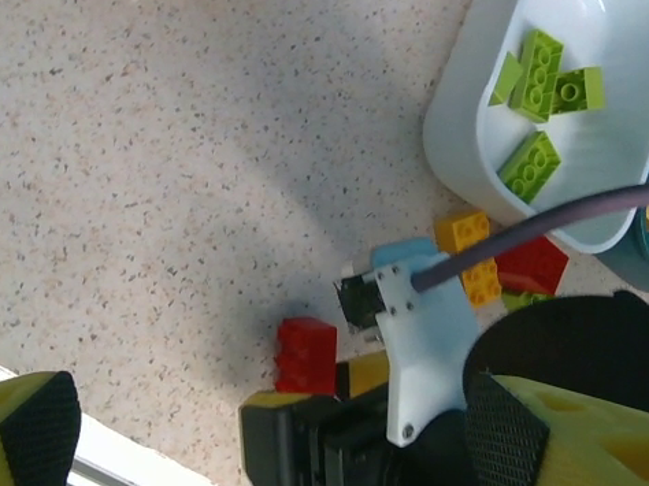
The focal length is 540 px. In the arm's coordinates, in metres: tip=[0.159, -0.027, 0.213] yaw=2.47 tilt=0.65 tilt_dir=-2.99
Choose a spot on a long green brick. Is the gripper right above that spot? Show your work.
Long green brick: at (531, 164)
Where the gripper would land: (94, 268)
Error right in the picture ≈ 0.311 m
Error up in the picture ≈ 0.061 m
Picture right, in the arm's axes = (cos(yaw), sin(yaw)) = (cos(2.47), sin(2.47)) = (-0.783, 0.622)
Picture up, in the arm's axes = (-sin(yaw), cos(yaw)) = (-0.622, -0.783)
Move = error right · picture right + error up · picture up = 0.311 · (-0.783, 0.622) + 0.061 · (-0.622, -0.783) = (-0.281, 0.146) m
Target = tip + move = (0.159, -0.027) + (-0.281, 0.146) = (-0.122, 0.119) m
Length of the move = √((-0.281)² + 0.146²) = 0.317 m
Lined up (within 0.02 m)? 0.317 ≥ 0.02, so no
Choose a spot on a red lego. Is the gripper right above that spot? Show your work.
Red lego: at (307, 340)
Where the gripper would land: (94, 268)
Error right in the picture ≈ 0.110 m
Error up in the picture ≈ -0.043 m
Picture right, in the arm's axes = (cos(yaw), sin(yaw)) = (cos(2.47), sin(2.47)) = (-0.783, 0.622)
Picture up, in the arm's axes = (-sin(yaw), cos(yaw)) = (-0.622, -0.783)
Move = error right · picture right + error up · picture up = 0.110 · (-0.783, 0.622) + (-0.043) · (-0.622, -0.783) = (-0.059, 0.102) m
Target = tip + move = (0.159, -0.027) + (-0.059, 0.102) = (0.100, 0.075) m
Length of the move = √((-0.059)² + 0.102²) = 0.118 m
Lined up (within 0.02 m)? 0.118 ≥ 0.02, so no
